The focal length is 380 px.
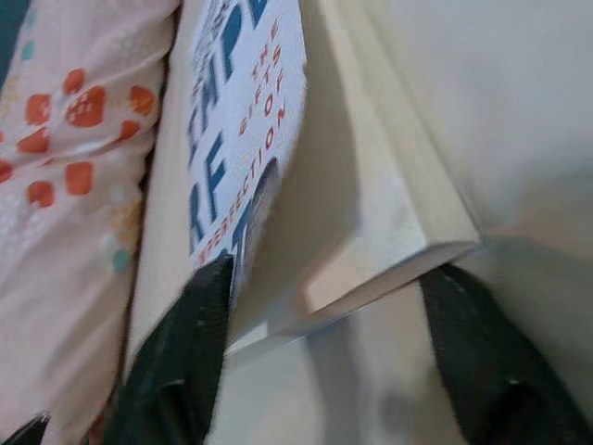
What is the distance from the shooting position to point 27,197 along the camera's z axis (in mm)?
403

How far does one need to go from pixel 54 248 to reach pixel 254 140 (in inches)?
13.91

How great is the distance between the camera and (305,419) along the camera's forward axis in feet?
0.412

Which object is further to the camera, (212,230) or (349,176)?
(212,230)

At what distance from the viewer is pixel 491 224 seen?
8.3 cm

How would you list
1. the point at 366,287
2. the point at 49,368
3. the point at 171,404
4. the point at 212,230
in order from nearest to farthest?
1. the point at 171,404
2. the point at 366,287
3. the point at 212,230
4. the point at 49,368

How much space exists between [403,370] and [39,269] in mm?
409

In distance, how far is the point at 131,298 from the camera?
0.445 metres

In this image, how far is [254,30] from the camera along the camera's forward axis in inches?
6.62

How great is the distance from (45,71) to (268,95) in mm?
408

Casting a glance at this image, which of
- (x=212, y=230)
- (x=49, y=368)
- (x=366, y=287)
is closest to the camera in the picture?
(x=366, y=287)

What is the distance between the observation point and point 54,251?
393 mm

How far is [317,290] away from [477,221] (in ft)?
0.157

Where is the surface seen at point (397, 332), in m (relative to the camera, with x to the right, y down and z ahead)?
(0.028, 0.032, 0.103)

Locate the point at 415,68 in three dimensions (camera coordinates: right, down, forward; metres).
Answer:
(0.033, -0.041, 0.104)

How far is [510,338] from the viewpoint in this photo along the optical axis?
0.072 metres

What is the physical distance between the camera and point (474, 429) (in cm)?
7.5

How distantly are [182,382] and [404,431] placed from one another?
0.061m

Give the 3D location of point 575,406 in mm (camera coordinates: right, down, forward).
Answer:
(49, 33, 65)

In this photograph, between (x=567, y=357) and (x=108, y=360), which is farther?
(x=108, y=360)

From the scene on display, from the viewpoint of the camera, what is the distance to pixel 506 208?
0.080 meters

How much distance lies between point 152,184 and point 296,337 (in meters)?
0.394

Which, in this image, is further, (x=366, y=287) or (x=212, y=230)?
(x=212, y=230)
